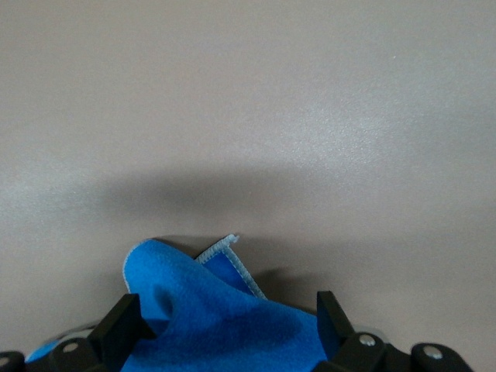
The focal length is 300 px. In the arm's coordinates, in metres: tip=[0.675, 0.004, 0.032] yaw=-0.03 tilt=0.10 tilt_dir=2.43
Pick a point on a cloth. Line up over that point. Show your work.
Cloth: at (218, 317)
Where the gripper would land: (230, 296)
Error right in the image ≈ -0.005 m
Error up in the image ≈ -0.008 m
Image right, in the arm's axes = (cos(yaw), sin(yaw)) = (cos(-0.03), sin(-0.03)) = (1.000, -0.030)
Image up, in the arm's axes = (-sin(yaw), cos(yaw)) = (0.030, 1.000)
Move = error right × image right + error up × image up = -0.005 × (1.000, -0.030) + (-0.008) × (0.030, 1.000) = (-0.005, -0.008) m
New position = tip + move = (0.675, 0.004) + (-0.005, -0.008) = (0.670, -0.004) m
Distance to move = √((-0.005)² + (-0.008)²) = 0.009 m
Lined up to begin with (within 0.02 m)? 0.009 < 0.02, so yes
